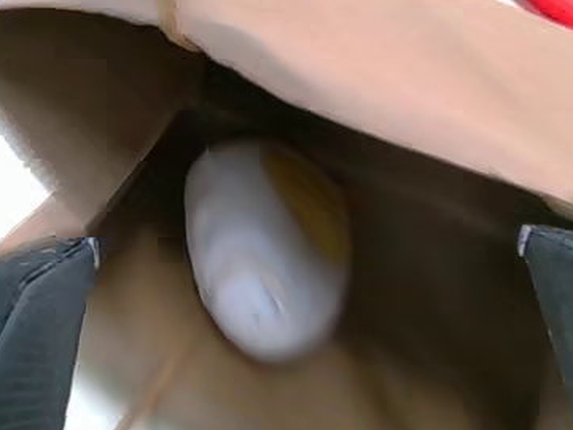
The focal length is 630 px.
> The white egg toy width in centimeters?
roughly 5.6 cm
